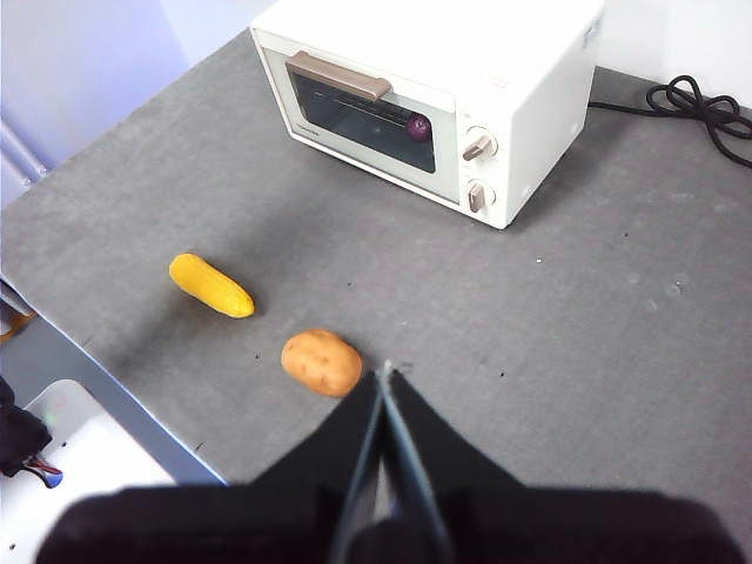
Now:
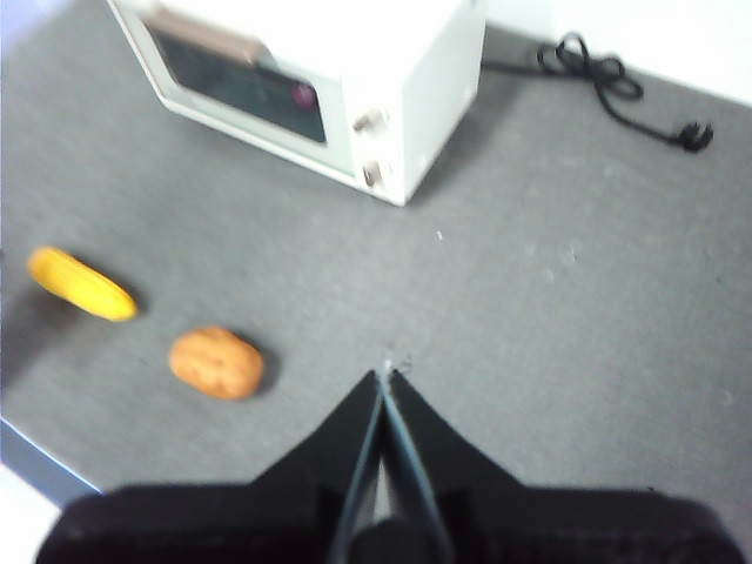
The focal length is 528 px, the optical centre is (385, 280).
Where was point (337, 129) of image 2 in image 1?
[447, 157]
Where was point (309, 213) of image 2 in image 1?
[413, 234]
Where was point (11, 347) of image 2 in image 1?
[147, 335]
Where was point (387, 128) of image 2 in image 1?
[494, 156]
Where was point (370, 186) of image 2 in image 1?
[474, 211]
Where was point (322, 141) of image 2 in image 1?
[431, 170]
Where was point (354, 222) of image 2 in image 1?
[454, 245]
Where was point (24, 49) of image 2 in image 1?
[177, 89]
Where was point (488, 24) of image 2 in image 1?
[598, 66]
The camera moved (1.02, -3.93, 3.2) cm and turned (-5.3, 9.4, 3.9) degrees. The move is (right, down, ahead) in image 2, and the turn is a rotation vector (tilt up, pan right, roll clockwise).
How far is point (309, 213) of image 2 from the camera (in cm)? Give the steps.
In image 1: (413, 234)
Lens distortion: small
Without the rotation = (413, 234) rotated by (5.3, -9.4, -3.9) degrees = (321, 185)
Disparity in y = 185 - 213 = -28 px
Pixels from centre = 185 - 280 = -95 px
Depth = (focal length × move down - pixels from centre × move ahead) / disparity = (528 × (-3.93) - (-95) × 3.2) / (-28) = (-2075.04 - (-304)) / (-28) = -1771.04 / (-28) = 63.3 cm
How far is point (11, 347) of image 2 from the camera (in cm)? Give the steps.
In image 1: (147, 335)
Lens distortion: small
Without the rotation = (147, 335) rotated by (5.3, -9.4, -3.9) degrees = (39, 309)
Disparity in y = 309 - 347 = -38 px
Pixels from centre = 309 - 280 = 29 px
Depth = (focal length × move down - pixels from centre × move ahead) / disparity = (528 × (-3.93) - 29 × 3.2) / (-38) = (-2075.04 - 92.8) / (-38) = -2167.84 / (-38) = 57.0 cm
